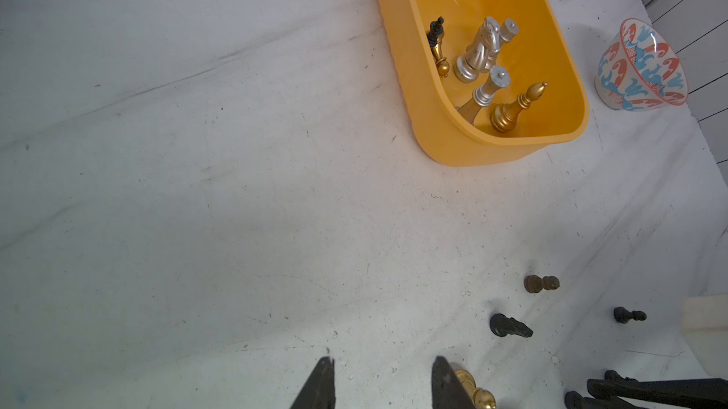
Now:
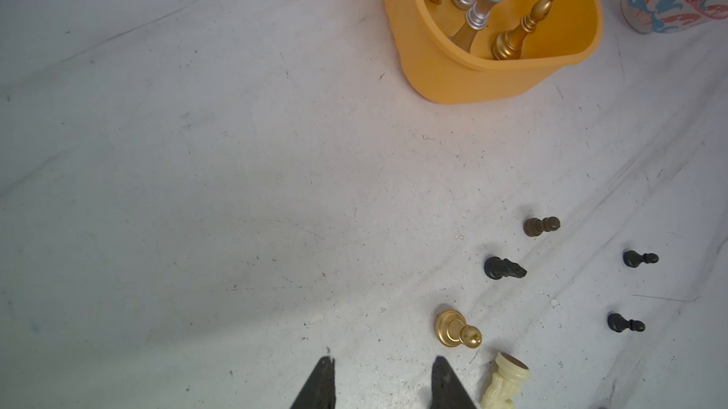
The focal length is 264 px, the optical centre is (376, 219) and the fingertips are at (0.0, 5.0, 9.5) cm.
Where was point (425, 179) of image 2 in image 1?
[433, 236]
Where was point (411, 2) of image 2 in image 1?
[428, 80]
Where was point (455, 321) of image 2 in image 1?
[466, 382]
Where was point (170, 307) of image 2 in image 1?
[175, 370]
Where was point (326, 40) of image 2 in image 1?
[344, 103]
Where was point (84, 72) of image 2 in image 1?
[110, 123]
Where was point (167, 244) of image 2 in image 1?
[178, 301]
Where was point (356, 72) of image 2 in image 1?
[371, 133]
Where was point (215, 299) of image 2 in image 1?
[224, 360]
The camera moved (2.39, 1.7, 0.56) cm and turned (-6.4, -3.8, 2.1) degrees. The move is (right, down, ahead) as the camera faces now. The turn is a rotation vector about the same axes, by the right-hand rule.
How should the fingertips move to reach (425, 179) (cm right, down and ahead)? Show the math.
Same point in image 1: (433, 236)
Lens distortion: small
With the camera's turn undone = (433, 236) rotated by (6.4, 3.8, -2.1) degrees = (452, 204)
Shift in x = 452 - 425 = 27 px
Pixels from centre = 452 - 376 = 76 px
Depth = (focal length * move right - pixels from centre * move ahead) / shift = (264 * 2.39 - 76 * 0.56) / 27 = (630.96 - 42.56) / 27 = 588.4 / 27 = 21.8 cm
Right of the camera: about 4.0 cm
Down from the camera: about -3.0 cm
From the fingertips = (right, down, depth) - fingertips = (4.0, -3.0, 21.8) - (0.0, 5.0, 9.5) = (4.0, -8.0, 12.3) cm
Between the fingers? no
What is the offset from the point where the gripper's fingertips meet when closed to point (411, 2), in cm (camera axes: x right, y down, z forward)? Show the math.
Same point in image 1: (428, 80)
Lens distortion: small, but non-square pixels can throw off triangulation
Depth by eye: about 17.9 cm
Right of the camera: about 2.3 cm
Down from the camera: about -13.8 cm
From the fingertips = (right, down, depth) - fingertips = (2.3, -13.8, 17.9) - (0.0, 5.0, 9.5) = (2.3, -18.8, 8.4) cm
Between the fingers? no
